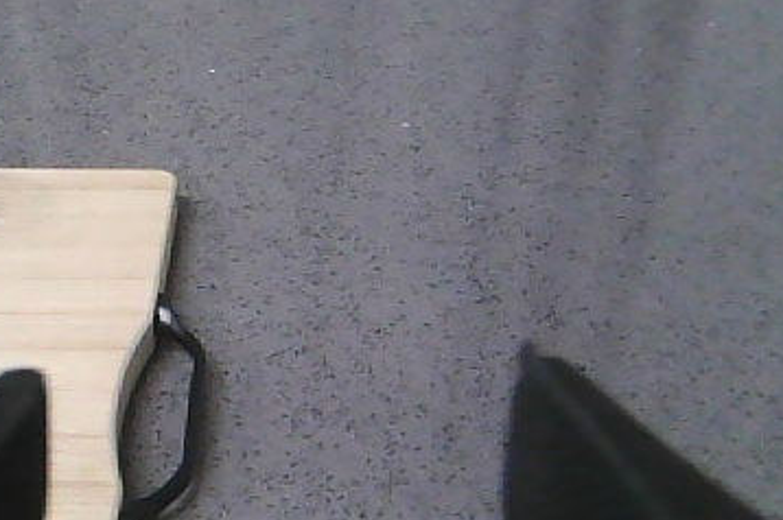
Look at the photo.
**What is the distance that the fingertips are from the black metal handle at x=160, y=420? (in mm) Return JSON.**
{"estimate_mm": 276}

